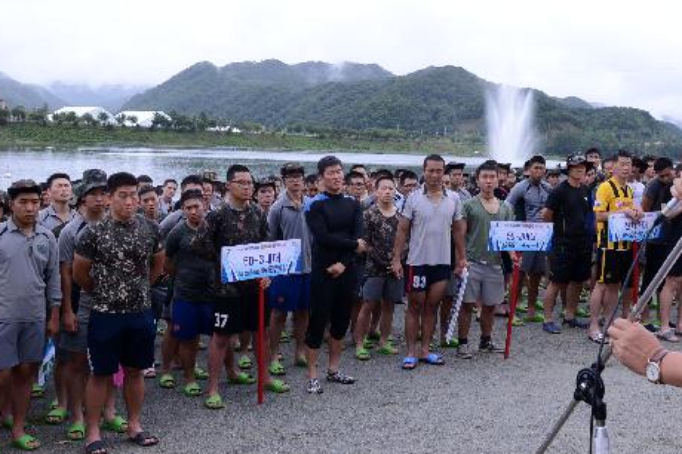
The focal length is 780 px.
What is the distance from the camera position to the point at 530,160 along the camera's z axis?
36.0 feet

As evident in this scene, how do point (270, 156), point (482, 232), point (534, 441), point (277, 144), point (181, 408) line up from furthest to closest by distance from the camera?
point (277, 144), point (270, 156), point (482, 232), point (181, 408), point (534, 441)

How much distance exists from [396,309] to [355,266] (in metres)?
4.44

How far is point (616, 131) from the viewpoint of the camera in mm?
74041

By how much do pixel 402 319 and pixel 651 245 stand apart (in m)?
3.74

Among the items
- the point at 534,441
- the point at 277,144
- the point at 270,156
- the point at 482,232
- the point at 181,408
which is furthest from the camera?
the point at 277,144

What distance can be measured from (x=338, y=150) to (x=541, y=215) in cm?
5231

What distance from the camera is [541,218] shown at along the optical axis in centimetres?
1019

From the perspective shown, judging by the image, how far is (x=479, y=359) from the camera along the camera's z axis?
917 centimetres

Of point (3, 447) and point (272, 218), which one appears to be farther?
point (272, 218)

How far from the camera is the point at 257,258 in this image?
298 inches

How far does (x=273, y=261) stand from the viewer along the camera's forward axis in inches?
304

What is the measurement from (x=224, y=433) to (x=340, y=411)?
44.4 inches

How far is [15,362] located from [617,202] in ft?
24.0

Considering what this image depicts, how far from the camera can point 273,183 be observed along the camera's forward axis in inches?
451

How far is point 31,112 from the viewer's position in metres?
66.5

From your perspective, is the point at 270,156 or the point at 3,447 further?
the point at 270,156

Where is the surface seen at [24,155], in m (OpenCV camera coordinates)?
(-18.48, -4.23, 46.27)

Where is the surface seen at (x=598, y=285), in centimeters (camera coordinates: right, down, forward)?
(334, 76, 1000)

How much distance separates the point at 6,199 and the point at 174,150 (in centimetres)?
5230

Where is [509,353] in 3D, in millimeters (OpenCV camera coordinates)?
(2020, 1515, 9290)

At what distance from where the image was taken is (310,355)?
802 cm

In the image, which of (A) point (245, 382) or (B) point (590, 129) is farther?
(B) point (590, 129)
